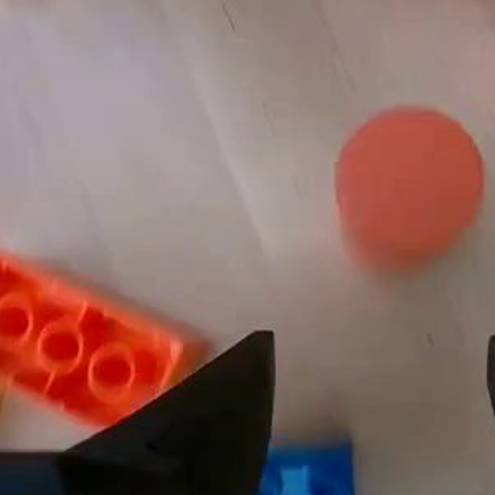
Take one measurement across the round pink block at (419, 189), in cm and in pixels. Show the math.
Physical size ≈ 2.9 cm
Edge pixels: (335, 189), (482, 189)
Size in pixels = 482 - 335 = 147 px
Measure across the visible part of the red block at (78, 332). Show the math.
Physical size ≈ 3.1 cm
Edge pixels: (48, 401), (96, 294)
Size in pixels = √((96 - 48)² + (401 - 294)²) = 117 px
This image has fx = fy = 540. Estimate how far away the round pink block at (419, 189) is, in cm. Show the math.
Depth = focal length · physical size / size in pixels = 540 · 2.9 / 147 = 10.7 cm
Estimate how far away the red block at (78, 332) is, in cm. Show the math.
Depth = focal length · physical size / size in pixels = 540 · 3.1 / 117 = 14.3 cm
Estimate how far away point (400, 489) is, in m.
0.157
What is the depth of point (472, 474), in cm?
15.6
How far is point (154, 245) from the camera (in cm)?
16.8
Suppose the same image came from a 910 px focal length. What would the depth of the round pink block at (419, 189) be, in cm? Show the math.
Depth = focal length · physical size / size in pixels = 910 · 2.9 / 147 = 18.0 cm
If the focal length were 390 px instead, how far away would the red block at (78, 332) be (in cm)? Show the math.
Depth = focal length · physical size / size in pixels = 390 · 3.1 / 117 = 10.3 cm
